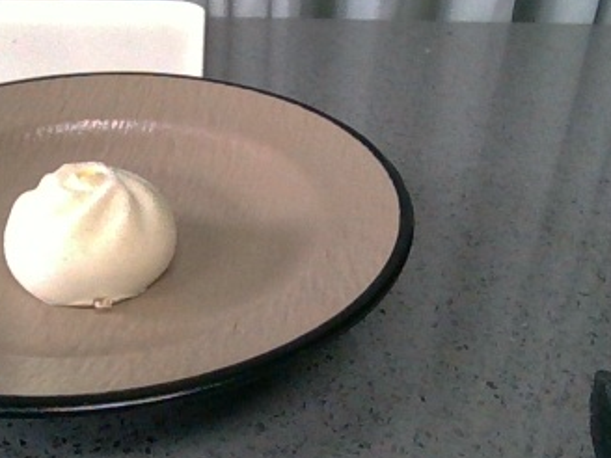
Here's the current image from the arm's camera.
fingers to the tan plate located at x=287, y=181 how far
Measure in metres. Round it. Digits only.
0.21
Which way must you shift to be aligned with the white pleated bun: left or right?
left
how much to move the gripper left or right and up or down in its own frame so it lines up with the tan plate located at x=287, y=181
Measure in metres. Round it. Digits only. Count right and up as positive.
0.02, -0.07
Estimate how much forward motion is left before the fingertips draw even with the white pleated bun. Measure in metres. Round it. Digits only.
0.13
